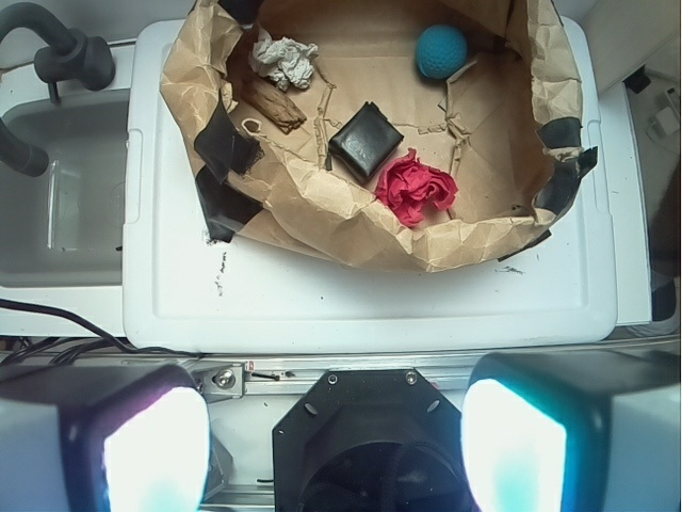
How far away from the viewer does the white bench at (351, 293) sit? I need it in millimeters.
293
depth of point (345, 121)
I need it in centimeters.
29.5
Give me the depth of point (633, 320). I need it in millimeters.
283
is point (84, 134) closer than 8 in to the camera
no
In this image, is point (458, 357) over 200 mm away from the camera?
yes
